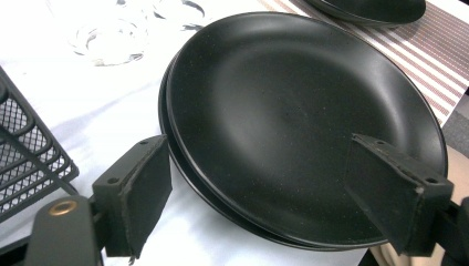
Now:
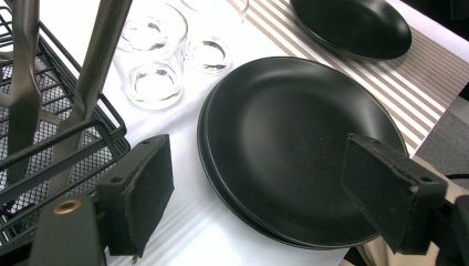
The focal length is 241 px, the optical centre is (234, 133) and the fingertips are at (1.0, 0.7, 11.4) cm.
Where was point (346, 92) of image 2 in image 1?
[354, 54]
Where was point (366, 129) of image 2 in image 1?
[381, 96]
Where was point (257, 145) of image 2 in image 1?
[240, 114]
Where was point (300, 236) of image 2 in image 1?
[300, 231]
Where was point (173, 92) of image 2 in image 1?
[134, 53]
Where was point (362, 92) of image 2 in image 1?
[374, 54]
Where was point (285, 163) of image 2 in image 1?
[278, 136]
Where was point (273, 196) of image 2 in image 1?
[261, 178]
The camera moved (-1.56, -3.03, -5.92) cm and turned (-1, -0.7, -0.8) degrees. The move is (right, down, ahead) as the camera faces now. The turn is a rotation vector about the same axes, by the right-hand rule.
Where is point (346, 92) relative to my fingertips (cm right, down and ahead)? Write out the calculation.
Match in image 1: (354, 54)
Lens distortion: small
Corrected for the turn = (354, 54) rotated by (1, 0.7, 0.8) degrees = (360, 51)
Parallax in y = 51 - 92 = -41 px
Pixels from centre = 51 - 133 = -82 px
Depth = (focal length * move down - pixels from centre * move ahead) / parallax = (241 * (-3.03) - (-82) * (-5.92)) / (-41) = (-730.23 - 485.44) / (-41) = -1215.67 / (-41) = 29.7 cm
Right of the camera = (x - centre x) * depth / focal length = (346 - 234) * 29.7 / 241 = 13.8 cm
Down from the camera = (y - centre y) * depth / focal length = (92 - 133) * 29.7 / 241 = -5.1 cm
Offset = (right, down, depth) - fingertips = (13.8, -5.1, 29.7) - (1.0, 0.7, 11.4) = (12.8, -5.8, 18.3) cm
Between the fingers? no
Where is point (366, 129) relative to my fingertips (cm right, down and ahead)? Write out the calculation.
Match in image 1: (381, 96)
Lens distortion: small
Corrected for the turn = (381, 96) rotated by (1, 0.7, 0.8) degrees = (386, 93)
Parallax in y = 93 - 129 = -36 px
Pixels from centre = 93 - 133 = -40 px
Depth = (focal length * move down - pixels from centre * move ahead) / parallax = (241 * (-3.03) - (-40) * (-5.92)) / (-36) = (-730.23 - 236.8) / (-36) = -967.03 / (-36) = 26.9 cm
Right of the camera = (x - centre x) * depth / focal length = (366 - 234) * 26.9 / 241 = 14.7 cm
Down from the camera = (y - centre y) * depth / focal length = (129 - 133) * 26.9 / 241 = -0.4 cm
Offset = (right, down, depth) - fingertips = (14.7, -0.4, 26.9) - (1.0, 0.7, 11.4) = (13.7, -1.1, 15.5) cm
Between the fingers? no
